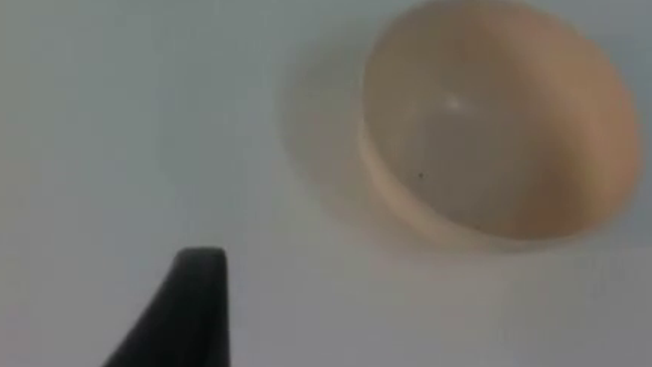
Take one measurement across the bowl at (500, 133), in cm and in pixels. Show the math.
Real span ≈ 14.3 cm
Edges: (361, 121), (637, 121)
Span in the image = 637 - 361 = 276 px
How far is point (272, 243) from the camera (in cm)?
48.0
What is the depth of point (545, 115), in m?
0.52
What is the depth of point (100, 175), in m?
0.49
